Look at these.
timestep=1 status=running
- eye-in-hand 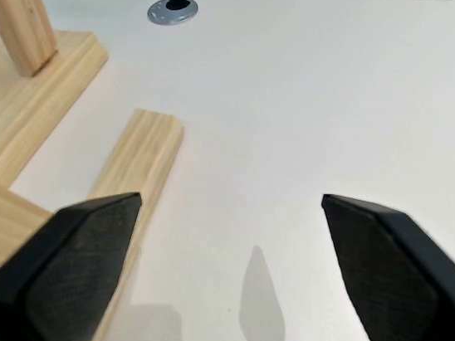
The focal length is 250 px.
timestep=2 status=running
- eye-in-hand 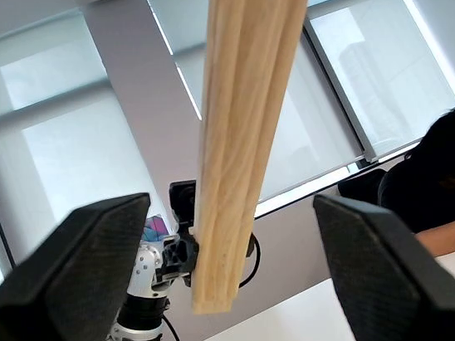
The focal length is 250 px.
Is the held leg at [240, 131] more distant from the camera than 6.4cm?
yes

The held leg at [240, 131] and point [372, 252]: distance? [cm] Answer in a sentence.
I get 8.5cm.

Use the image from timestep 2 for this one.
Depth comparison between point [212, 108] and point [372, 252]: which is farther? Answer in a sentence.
Point [212, 108] is deeper.

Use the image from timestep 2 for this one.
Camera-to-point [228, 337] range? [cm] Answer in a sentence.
It's about 69.6cm away.

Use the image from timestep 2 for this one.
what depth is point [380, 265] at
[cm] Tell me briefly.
About 6.0cm from the camera.

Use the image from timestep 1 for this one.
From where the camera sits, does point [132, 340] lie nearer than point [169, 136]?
yes

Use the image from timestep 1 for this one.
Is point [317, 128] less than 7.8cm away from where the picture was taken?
no

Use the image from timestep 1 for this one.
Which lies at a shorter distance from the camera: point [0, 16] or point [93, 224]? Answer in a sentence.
It's point [93, 224].

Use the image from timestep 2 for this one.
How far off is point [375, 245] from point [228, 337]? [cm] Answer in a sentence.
It comes to 78.8cm.

